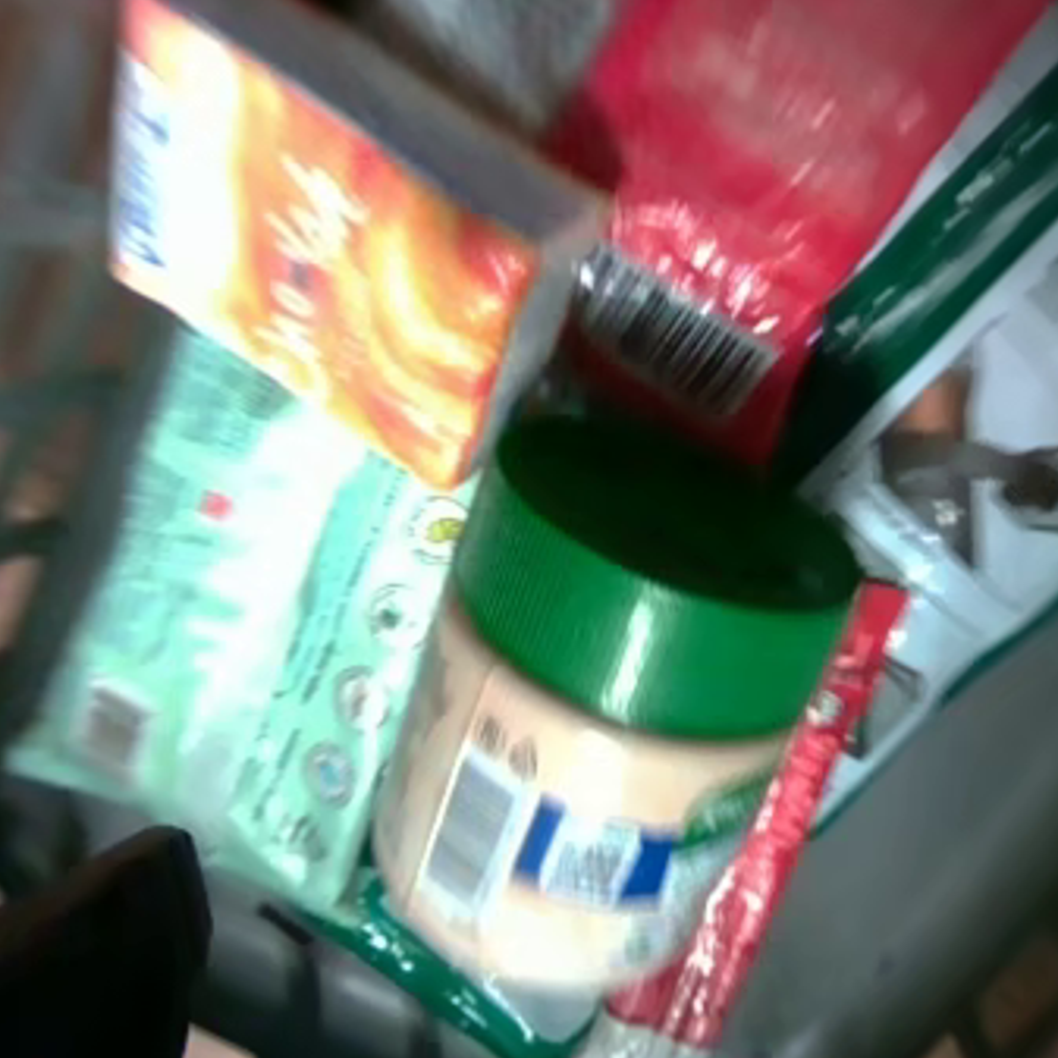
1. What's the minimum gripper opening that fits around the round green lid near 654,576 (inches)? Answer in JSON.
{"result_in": 2.3}
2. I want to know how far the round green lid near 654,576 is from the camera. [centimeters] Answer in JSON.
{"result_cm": 14.3}
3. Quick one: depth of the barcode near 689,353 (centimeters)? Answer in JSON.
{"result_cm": 18.2}
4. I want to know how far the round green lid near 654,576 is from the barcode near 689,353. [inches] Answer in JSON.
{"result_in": 2.1}
